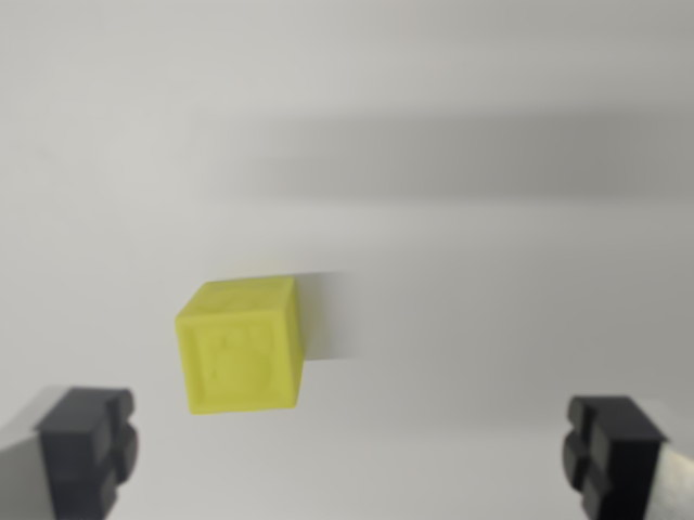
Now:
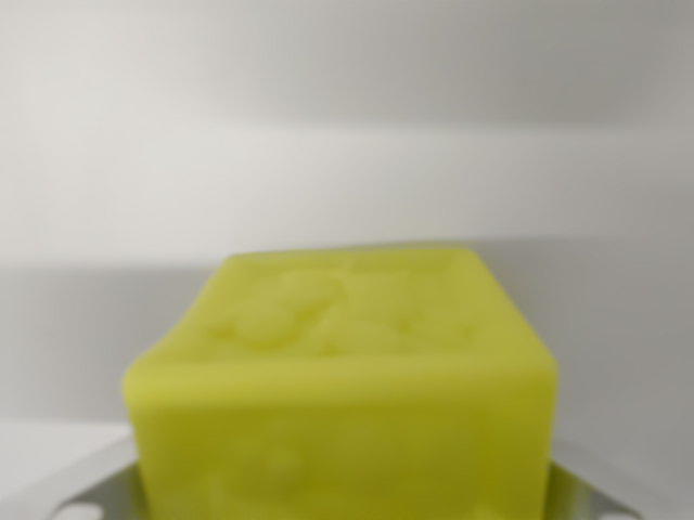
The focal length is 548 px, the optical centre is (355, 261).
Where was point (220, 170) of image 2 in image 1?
[198, 253]
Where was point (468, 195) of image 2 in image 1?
[288, 258]
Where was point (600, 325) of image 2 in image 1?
[342, 304]
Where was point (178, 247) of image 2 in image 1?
[184, 280]
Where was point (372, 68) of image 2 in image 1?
[249, 218]
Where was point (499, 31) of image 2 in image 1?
[291, 205]
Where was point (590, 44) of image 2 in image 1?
[322, 208]
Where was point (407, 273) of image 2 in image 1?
[258, 288]
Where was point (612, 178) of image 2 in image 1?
[337, 251]
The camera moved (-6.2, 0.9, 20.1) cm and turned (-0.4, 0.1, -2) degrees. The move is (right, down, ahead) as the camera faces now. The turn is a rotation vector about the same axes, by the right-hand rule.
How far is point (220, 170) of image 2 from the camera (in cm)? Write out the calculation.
In image 1: (198, 253)
Lens distortion: small
Without the rotation = (198, 253) rotated by (0.4, -0.1, 2) degrees = (197, 244)
Shift in y = 244 − 170 = 74 px
Pixels from centre = 244 − 261 = -17 px
Depth = (focal length × move down − pixels from centre × move ahead) ÷ shift = (548 × 0.9 − (-17) × 20.1) ÷ 74 = (493.2 − (-341.7)) ÷ 74 = 834.9 ÷ 74 = 11.3 cm
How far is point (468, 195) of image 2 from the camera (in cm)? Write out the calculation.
In image 1: (288, 258)
Lens distortion: small
Without the rotation = (288, 258) rotated by (0.4, -0.1, 2) degrees = (287, 252)
Shift in x = 287 − 468 = -181 px
Pixels from centre = 287 − 355 = -68 px
Depth = (focal length × move right − pixels from centre × move ahead) ÷ shift = (548 × (-6.2) − (-68) × 20.1) ÷ (-181) = (-3397.6 − (-1366.8)) ÷ (-181) = -2030.8 ÷ (-181) = 11.2 cm
